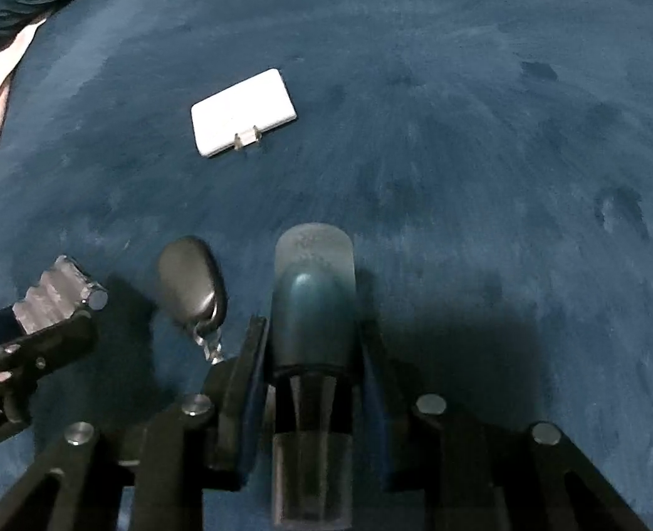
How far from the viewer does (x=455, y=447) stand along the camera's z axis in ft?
0.221

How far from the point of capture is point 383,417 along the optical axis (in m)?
0.080

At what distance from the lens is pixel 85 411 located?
0.196 metres

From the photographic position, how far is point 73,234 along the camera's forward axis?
9.50 inches

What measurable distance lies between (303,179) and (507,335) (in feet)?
0.437

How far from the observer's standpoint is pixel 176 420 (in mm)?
74

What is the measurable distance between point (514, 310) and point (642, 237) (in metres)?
0.084

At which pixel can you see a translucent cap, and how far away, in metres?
(314, 305), 0.112 metres

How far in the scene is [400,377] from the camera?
9.5 cm

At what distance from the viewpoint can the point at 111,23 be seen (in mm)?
339

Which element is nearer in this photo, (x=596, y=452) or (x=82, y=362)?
(x=596, y=452)

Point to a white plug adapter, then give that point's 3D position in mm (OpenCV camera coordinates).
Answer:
(244, 112), at (-51, -95, 224)

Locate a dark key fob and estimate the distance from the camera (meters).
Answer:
[189, 280], 0.198 meters

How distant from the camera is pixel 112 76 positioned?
0.971 feet

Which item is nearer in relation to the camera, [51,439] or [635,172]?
[635,172]

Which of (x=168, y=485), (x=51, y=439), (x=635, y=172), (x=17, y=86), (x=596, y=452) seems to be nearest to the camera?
(x=168, y=485)

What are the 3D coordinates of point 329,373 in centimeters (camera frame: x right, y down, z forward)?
(0.1, 3.0, 10.4)

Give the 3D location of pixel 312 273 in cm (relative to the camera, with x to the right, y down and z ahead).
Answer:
(-0.4, 0.2, 11.6)

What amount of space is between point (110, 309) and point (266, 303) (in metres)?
0.106

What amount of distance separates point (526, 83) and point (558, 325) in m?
0.144
